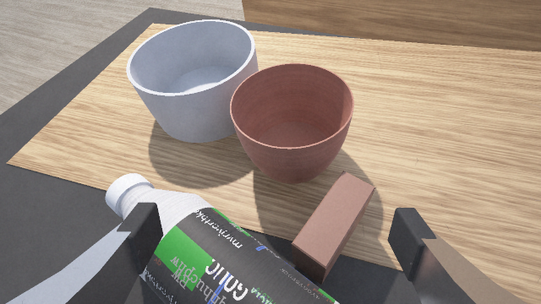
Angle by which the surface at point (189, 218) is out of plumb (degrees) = 66°
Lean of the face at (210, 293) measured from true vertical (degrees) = 73°
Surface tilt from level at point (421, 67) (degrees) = 0°
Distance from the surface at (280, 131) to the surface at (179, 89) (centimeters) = 13.0 cm
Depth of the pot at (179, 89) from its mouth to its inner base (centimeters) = 5.3 cm
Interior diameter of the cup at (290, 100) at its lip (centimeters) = 8.6 cm
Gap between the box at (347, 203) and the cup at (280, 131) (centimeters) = 1.5 cm
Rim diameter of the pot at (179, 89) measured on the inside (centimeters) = 11.2 cm
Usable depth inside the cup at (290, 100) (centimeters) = 5.9 cm
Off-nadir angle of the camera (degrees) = 37°
